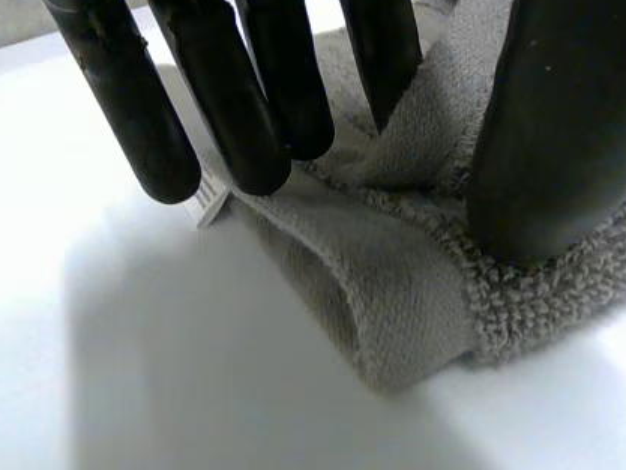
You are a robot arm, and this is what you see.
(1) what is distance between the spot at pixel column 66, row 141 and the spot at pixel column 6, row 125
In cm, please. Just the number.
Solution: 7.4
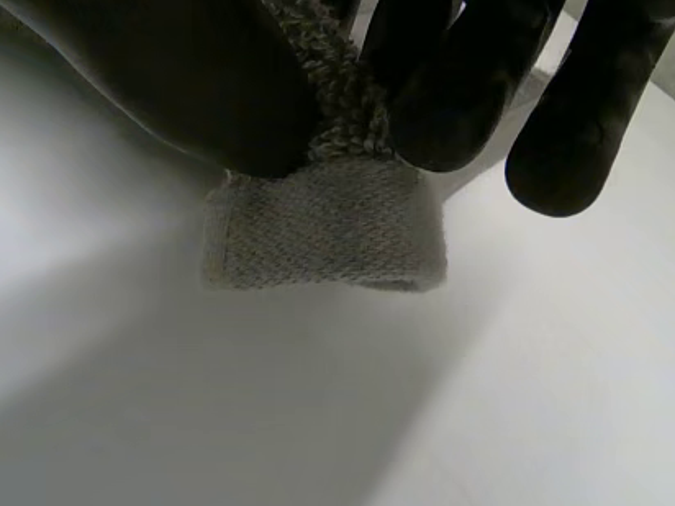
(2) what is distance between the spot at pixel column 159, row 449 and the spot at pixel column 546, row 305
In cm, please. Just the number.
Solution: 15.5
